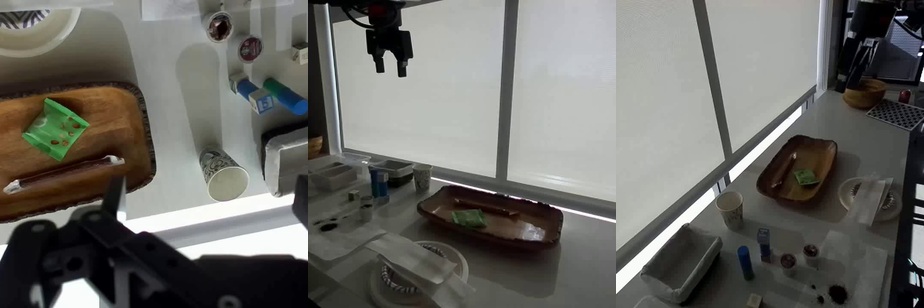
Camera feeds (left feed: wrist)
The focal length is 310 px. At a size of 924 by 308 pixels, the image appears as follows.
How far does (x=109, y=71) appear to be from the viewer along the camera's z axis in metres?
0.585

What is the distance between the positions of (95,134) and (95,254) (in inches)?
20.84

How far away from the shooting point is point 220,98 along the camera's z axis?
0.652 m

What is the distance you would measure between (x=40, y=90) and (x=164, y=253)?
51.6 cm

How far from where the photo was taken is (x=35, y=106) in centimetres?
57.6

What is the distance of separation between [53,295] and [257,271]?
0.224 feet

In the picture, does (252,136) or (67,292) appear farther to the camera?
(67,292)

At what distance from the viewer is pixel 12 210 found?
2.211ft

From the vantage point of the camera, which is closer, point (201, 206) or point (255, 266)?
point (255, 266)

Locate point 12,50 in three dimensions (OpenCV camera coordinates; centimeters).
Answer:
(-23.6, -17.3, 52.0)

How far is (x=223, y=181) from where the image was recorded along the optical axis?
63.3 cm

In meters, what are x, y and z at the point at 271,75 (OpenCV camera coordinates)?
(0.239, -0.161, 0.644)

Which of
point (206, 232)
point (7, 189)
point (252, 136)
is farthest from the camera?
point (206, 232)

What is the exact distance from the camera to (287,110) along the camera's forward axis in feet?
2.279

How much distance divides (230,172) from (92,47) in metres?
0.350

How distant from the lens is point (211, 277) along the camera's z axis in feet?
0.254

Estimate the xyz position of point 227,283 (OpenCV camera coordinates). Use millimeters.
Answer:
(18, 31, 76)

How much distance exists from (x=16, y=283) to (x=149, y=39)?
1.778 feet

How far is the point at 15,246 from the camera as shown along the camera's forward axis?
97 millimetres

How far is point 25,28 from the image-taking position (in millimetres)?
516

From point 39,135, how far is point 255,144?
47.0 centimetres

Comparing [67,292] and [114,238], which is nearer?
[114,238]

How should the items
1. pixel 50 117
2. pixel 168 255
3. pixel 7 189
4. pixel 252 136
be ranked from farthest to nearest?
pixel 252 136
pixel 7 189
pixel 50 117
pixel 168 255
